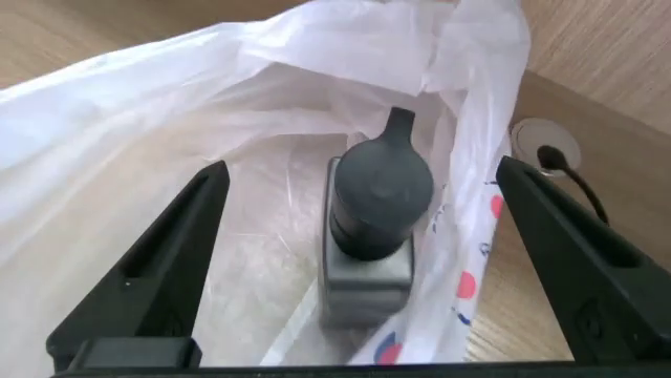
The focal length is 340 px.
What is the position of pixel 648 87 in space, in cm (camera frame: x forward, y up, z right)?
(27.9, 8.2, 25.8)

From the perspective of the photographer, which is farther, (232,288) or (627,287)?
(232,288)

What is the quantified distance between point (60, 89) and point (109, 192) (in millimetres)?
79

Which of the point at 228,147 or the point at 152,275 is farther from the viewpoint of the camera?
the point at 228,147

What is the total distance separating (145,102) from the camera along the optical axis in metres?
0.187

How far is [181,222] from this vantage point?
0.302ft

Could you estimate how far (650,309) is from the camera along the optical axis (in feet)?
0.218

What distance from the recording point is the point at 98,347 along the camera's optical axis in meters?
0.060

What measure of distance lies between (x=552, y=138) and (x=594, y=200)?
65 mm

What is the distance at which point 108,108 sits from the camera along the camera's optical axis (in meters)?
0.173

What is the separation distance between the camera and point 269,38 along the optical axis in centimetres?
18.0

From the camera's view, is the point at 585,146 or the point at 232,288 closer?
the point at 232,288

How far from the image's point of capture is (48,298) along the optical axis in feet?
0.647

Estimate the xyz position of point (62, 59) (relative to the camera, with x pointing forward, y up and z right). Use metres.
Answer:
(0.299, 0.113, -0.239)

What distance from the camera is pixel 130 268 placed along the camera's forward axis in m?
0.077

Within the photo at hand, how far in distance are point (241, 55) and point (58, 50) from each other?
23.5 cm

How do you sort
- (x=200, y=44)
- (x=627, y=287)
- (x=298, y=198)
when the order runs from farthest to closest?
1. (x=298, y=198)
2. (x=200, y=44)
3. (x=627, y=287)

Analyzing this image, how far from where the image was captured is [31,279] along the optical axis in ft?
0.650

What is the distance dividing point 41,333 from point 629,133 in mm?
471

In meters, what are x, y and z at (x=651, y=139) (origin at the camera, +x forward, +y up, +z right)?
(0.310, 0.044, 0.289)

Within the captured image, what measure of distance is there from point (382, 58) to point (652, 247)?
284 mm

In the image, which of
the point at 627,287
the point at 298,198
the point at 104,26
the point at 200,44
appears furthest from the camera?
the point at 104,26

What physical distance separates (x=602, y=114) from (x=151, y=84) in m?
0.370
